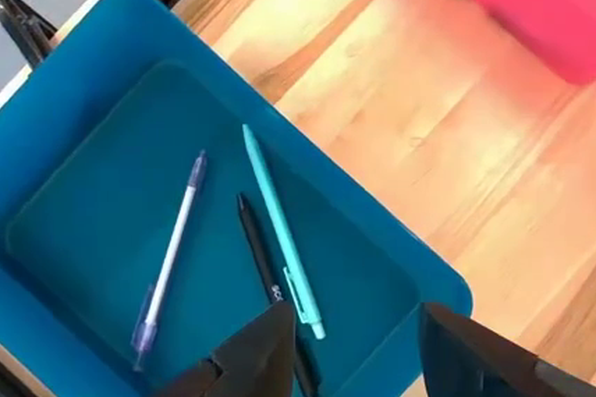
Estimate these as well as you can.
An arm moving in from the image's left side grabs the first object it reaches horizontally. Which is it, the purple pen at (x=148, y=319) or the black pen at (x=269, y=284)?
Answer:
the purple pen
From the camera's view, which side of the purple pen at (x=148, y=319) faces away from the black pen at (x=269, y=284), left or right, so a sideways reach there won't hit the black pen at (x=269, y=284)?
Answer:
left
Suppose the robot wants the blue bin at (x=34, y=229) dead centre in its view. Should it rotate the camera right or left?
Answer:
left
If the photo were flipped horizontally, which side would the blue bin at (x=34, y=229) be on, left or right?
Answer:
right
